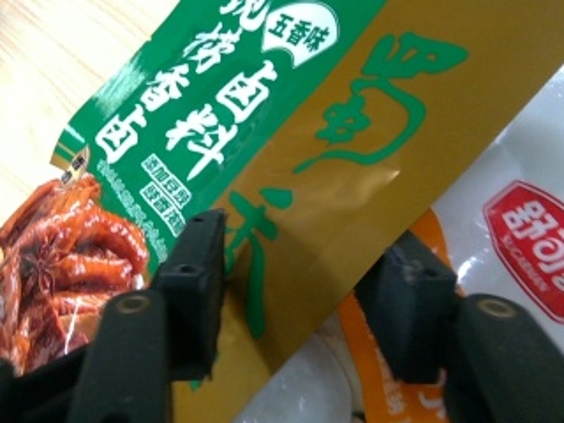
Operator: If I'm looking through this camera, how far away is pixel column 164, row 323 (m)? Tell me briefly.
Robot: Roughly 0.062 m.
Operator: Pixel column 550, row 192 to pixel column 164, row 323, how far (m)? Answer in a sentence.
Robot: I get 0.109 m.
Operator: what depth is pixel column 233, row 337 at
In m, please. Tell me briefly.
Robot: 0.087 m, roughly.
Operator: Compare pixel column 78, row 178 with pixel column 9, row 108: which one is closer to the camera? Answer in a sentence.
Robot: Pixel column 78, row 178 sits closer.
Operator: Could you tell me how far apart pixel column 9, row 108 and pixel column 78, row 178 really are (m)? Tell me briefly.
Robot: Estimated: 0.084 m.
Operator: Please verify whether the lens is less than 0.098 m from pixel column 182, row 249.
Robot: Yes.
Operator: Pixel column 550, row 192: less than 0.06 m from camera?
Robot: No.
